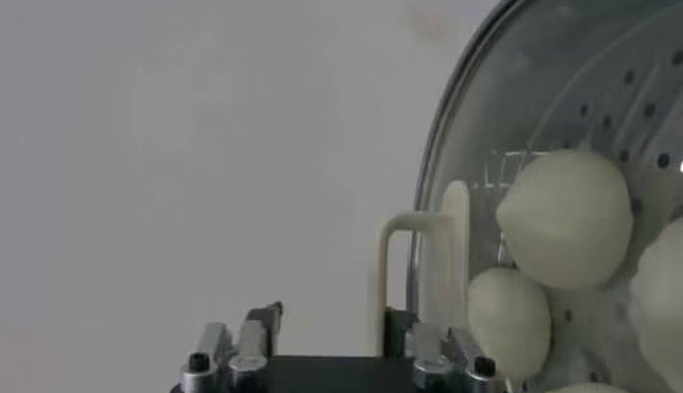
How far off is the surface at column 305, row 137 from the baozi at column 564, row 219? -> 13.9 inches.
Camera distance of the surface at column 305, row 137? -> 21.0 inches.
The surface at column 580, row 263 is how far from the surface at column 553, row 214? -> 1.2 inches.
Work out how far the surface at column 363, row 282 is from the camera's viewpoint. -> 20.5 inches.
